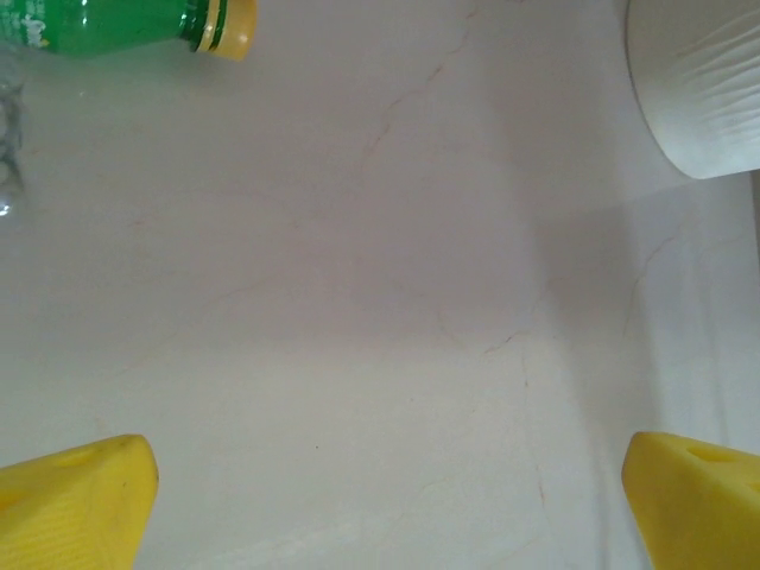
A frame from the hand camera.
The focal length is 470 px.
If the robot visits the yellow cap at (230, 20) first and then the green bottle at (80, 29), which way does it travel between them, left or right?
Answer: left
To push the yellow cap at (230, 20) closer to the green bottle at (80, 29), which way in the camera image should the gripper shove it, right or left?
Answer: left
